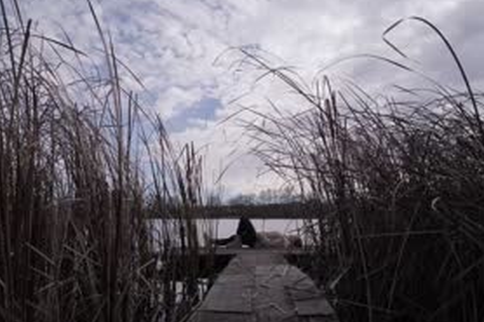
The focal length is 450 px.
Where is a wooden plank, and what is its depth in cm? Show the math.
Pixel: (230, 293)
Opposite edges: (201, 307), (253, 284)
Span in the image = sqrt((253 - 201)^2 + (307 - 284)^2) = 57 px
Real span ≈ 27.0 cm
Distance = focal length * real span / span in the image = 450 * 27.0 / 57 = 213.2 cm
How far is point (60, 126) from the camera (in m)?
2.04
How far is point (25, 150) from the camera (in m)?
1.52
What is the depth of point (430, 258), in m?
1.70
